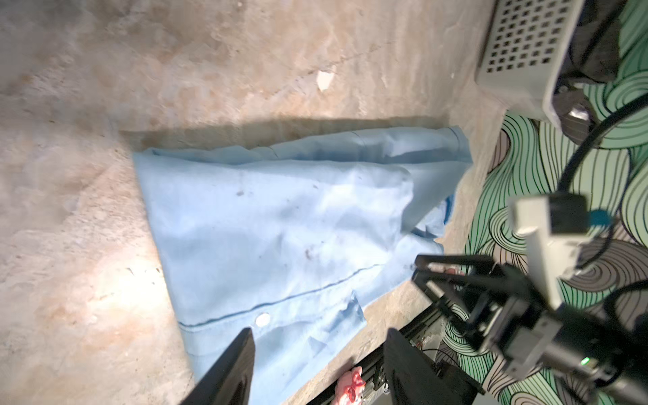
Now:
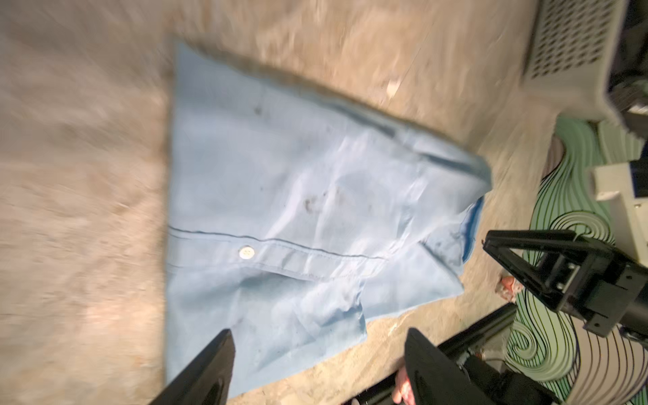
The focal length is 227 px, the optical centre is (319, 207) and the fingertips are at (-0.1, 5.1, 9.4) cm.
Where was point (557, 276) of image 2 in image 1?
[481, 314]
